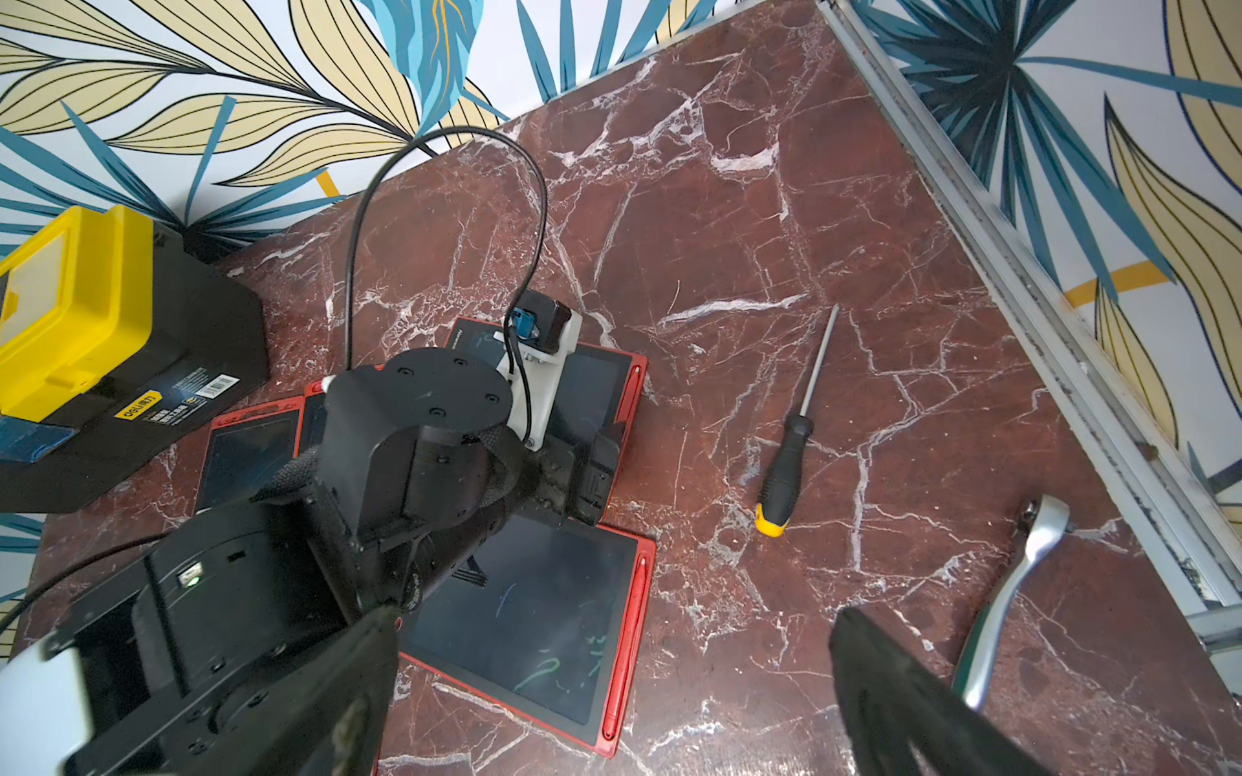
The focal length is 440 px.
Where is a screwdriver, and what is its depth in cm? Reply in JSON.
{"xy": [783, 480], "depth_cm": 31.8}
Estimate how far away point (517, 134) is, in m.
0.544
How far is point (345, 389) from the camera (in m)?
0.172
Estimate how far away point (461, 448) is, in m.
0.182
